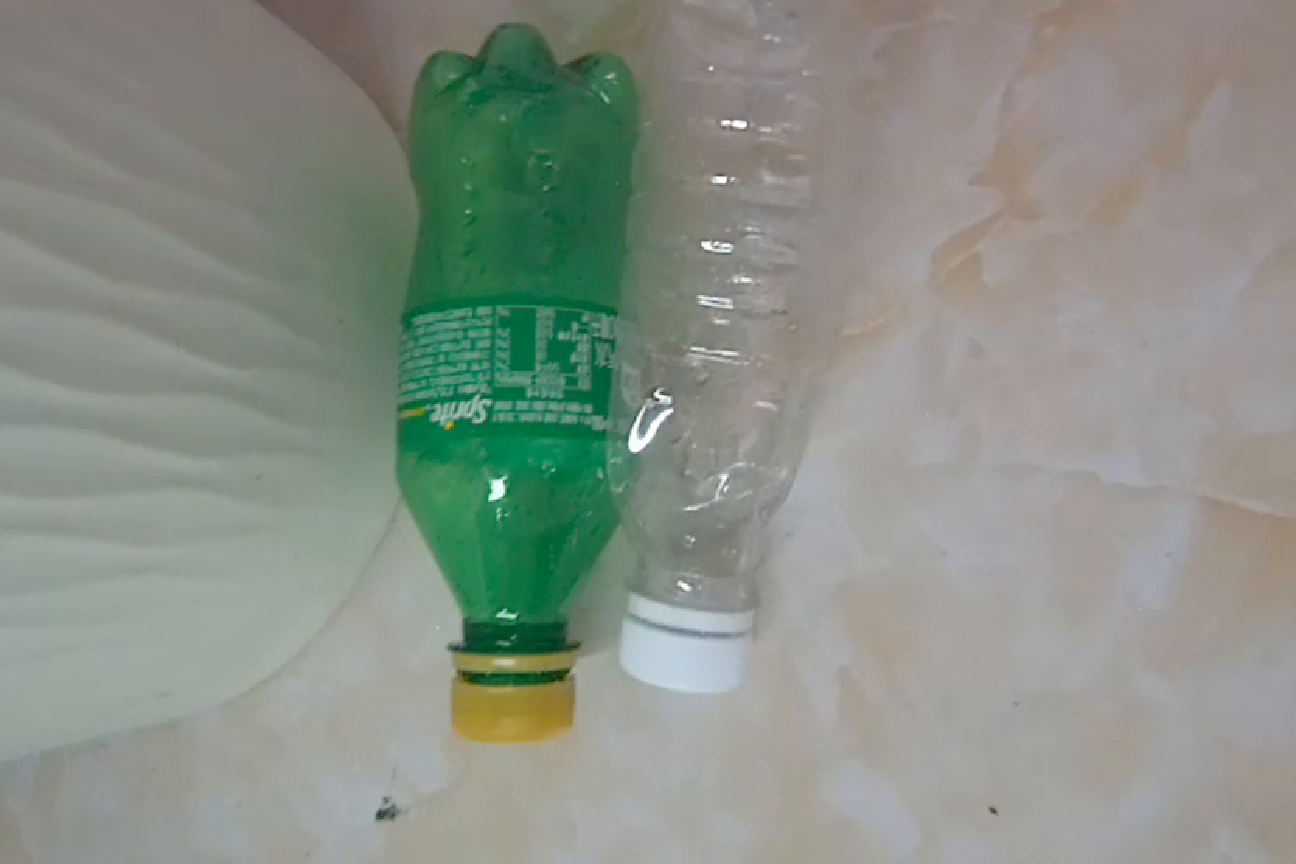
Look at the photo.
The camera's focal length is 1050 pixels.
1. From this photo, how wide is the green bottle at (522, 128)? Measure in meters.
0.050 m
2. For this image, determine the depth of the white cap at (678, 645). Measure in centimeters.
24.1 cm
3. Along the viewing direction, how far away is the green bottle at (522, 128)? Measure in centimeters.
25.2 cm
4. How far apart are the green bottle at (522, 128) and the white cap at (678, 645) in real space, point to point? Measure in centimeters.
12.0 cm
